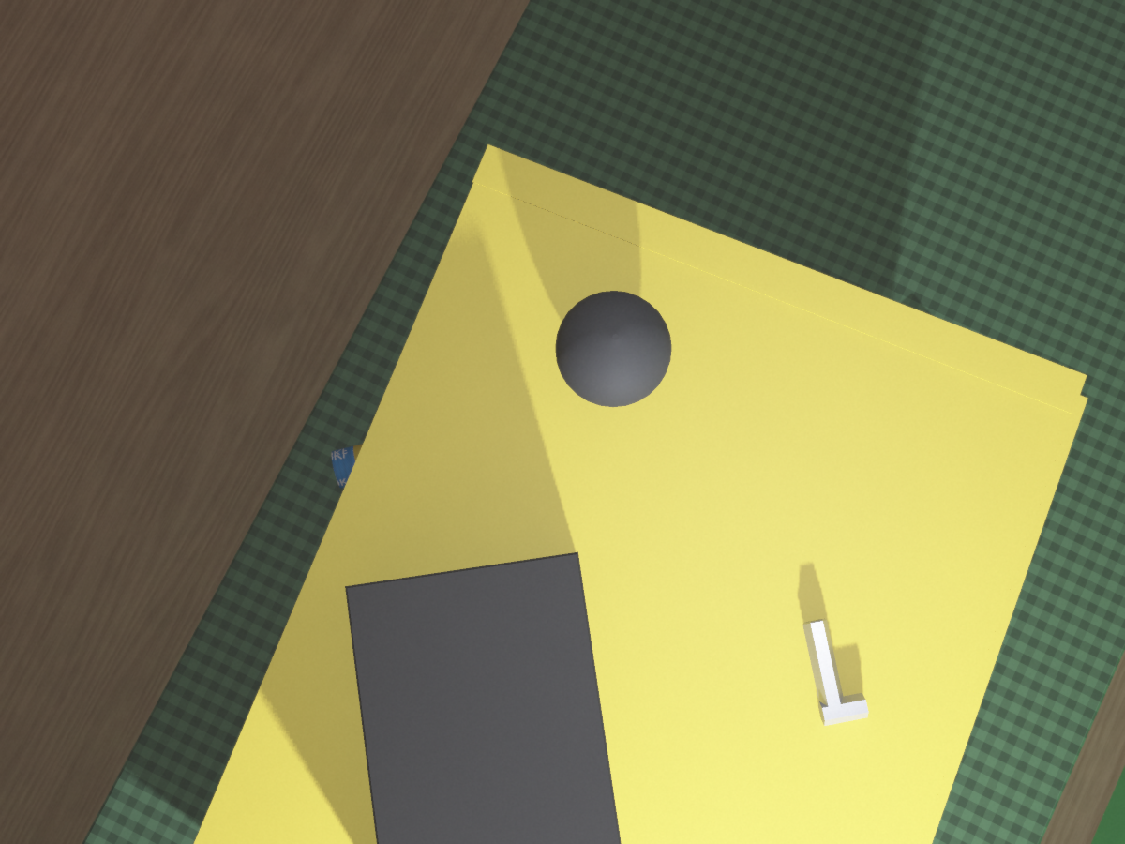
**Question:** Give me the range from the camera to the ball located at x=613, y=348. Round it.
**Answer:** approximately 50 centimeters

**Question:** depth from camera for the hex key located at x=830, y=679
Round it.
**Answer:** approximately 52 centimeters

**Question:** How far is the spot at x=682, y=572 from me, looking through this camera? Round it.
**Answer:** approximately 53 centimeters

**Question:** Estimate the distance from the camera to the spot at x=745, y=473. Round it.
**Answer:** approximately 54 centimeters

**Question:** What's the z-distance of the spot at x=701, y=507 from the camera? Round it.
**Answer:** approximately 54 centimeters

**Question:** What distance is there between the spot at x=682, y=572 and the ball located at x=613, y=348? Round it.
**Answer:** approximately 10 centimeters

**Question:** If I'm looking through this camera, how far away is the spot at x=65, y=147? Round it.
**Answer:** approximately 160 centimeters

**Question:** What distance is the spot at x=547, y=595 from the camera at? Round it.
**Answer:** approximately 49 centimeters

